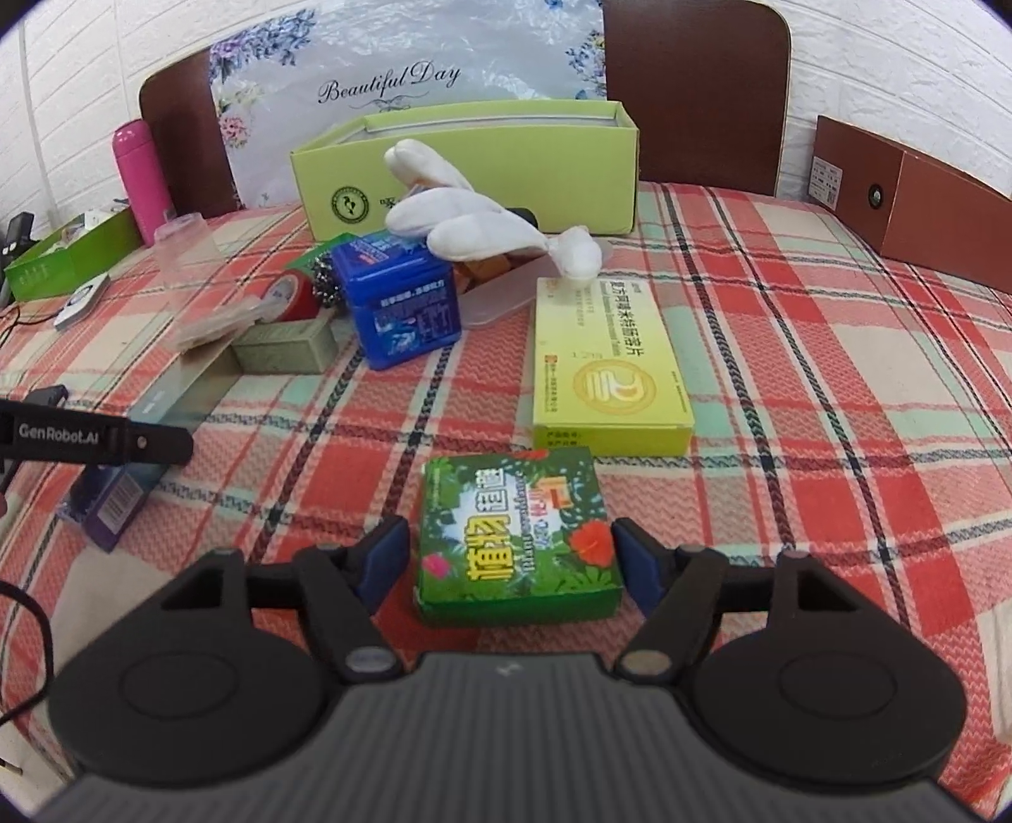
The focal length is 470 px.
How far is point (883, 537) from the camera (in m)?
0.15
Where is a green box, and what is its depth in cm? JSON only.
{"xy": [514, 532], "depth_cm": 14.6}
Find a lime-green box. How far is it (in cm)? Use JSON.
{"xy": [563, 161], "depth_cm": 30.7}
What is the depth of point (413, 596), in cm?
14.8
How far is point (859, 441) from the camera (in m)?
0.19
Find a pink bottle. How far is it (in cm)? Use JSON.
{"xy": [138, 175], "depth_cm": 43.7}
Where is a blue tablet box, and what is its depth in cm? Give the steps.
Pixel: (398, 290)
Edges: (351, 310), (452, 273)
Apparent size = √((452 - 351)² + (310 - 273)²) = 108 px
Actual size ≈ 5.4 cm
Depth = focal length · actual size / apparent size = 470 · 5.4 / 108 = 23.5 cm
